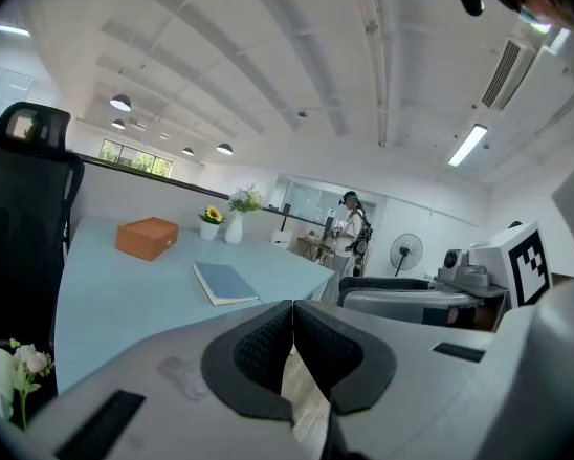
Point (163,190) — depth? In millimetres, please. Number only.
696
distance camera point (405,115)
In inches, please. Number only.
83.6
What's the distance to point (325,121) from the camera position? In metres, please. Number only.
3.485
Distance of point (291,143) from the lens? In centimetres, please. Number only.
434.6
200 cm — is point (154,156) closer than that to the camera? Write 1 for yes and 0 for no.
0
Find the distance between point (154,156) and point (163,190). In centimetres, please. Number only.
576.6
